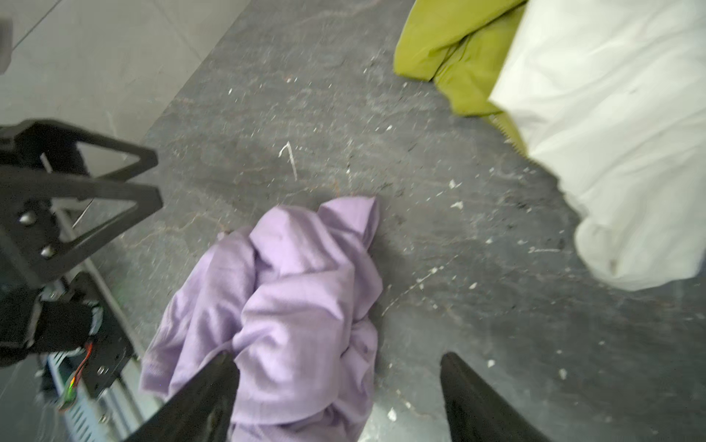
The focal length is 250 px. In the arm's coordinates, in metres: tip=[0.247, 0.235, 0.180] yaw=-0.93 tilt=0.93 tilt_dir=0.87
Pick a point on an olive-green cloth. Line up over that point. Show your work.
Olive-green cloth: pixel (457, 35)
Where the gripper would land: (387, 348)
Error right in the image ~ 0.113 m
Error up in the image ~ 0.299 m
Image right, in the arm's axes = (cos(yaw), sin(yaw)) = (cos(-0.93), sin(-0.93)) = (0.598, -0.802)
Image up, in the arm's axes = (-sin(yaw), cos(yaw)) = (0.802, 0.598)
Move = error right * image right + error up * image up = 0.113 * (0.598, -0.802) + 0.299 * (0.802, 0.598) = (0.307, 0.088) m
Target = tip + move = (0.247, 0.235) + (0.307, 0.088) = (0.554, 0.323) m
Distance to move = sqrt(0.307**2 + 0.088**2) = 0.319 m
Lined up before the move (within 0.02 m)? 0.319 >= 0.02, so no
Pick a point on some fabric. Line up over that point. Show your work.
Fabric: pixel (275, 298)
Where the gripper would land: (387, 348)
Error right in the image ~ -0.075 m
Error up in the image ~ 0.036 m
Image right, in the arm's axes = (cos(yaw), sin(yaw)) = (cos(-0.93), sin(-0.93)) = (0.598, -0.802)
Image up, in the arm's axes = (-sin(yaw), cos(yaw)) = (0.802, 0.598)
Move = error right * image right + error up * image up = -0.075 * (0.598, -0.802) + 0.036 * (0.802, 0.598) = (-0.016, 0.082) m
Target = tip + move = (0.247, 0.235) + (-0.016, 0.082) = (0.231, 0.317) m
Distance to move = sqrt((-0.016)**2 + 0.082**2) = 0.084 m
Lined up before the move (within 0.02 m)? 0.084 >= 0.02, so no
